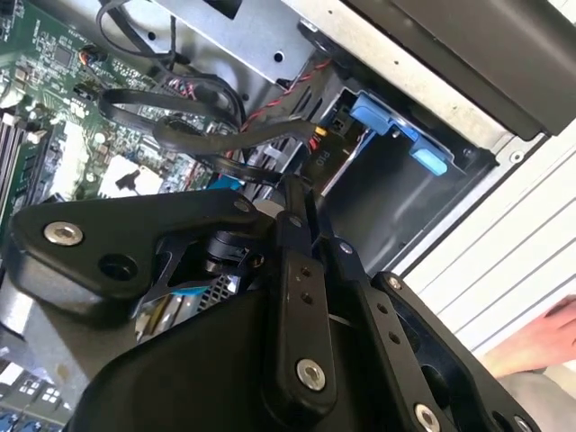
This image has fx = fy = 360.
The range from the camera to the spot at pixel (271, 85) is 27.9cm.
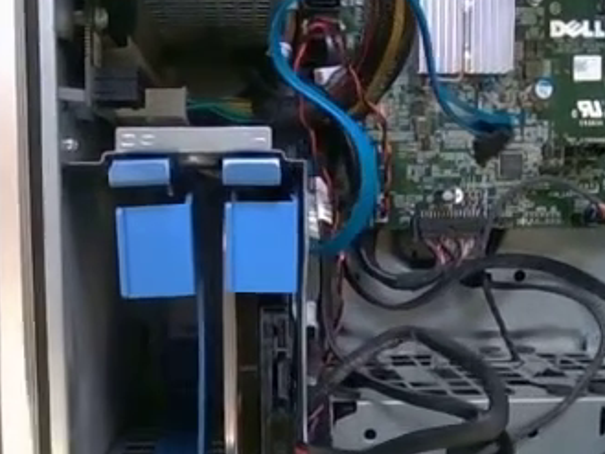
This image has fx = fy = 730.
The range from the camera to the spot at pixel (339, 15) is 33.9cm.
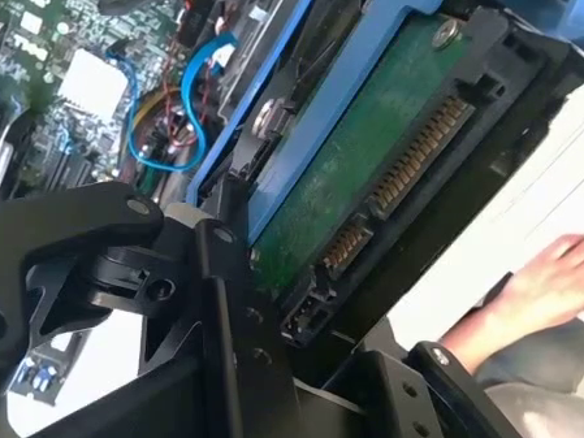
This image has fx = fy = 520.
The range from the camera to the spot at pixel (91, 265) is 9.8cm.
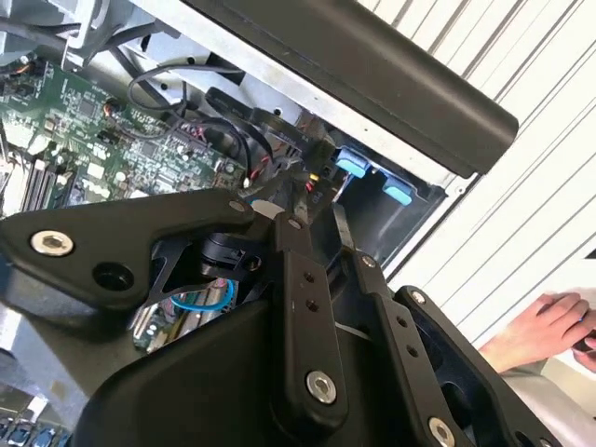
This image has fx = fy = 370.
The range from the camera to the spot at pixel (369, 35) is 16.0cm.
